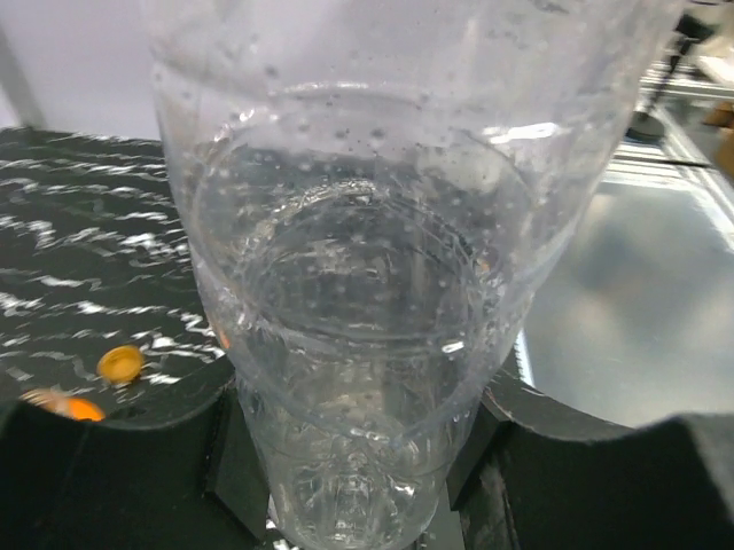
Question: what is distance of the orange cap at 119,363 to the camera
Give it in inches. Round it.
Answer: 19in.

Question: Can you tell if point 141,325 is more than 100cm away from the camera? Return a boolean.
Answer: False

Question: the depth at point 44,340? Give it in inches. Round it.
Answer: 20in or so.

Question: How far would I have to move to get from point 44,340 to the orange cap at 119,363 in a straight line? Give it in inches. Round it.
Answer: About 4in.

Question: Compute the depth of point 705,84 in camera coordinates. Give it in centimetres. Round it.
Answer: It's roughly 109cm from the lens.

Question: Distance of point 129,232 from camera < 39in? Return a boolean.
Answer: True

